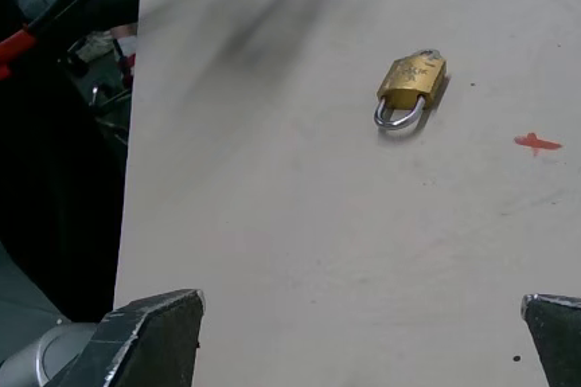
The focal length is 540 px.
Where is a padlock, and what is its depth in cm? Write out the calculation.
Location: (410, 85)
Opposite edges: (386, 76), (432, 104)
Size in the image = √((432 − 386)² + (104 − 76)²) = 54 px
Actual size ≈ 2.4 cm
Depth = focal length × actual size ÷ size in the image = 540 × 2.4 ÷ 54 = 24.0 cm
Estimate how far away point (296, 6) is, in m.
0.323
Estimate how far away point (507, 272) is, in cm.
16.9
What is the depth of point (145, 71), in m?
0.330
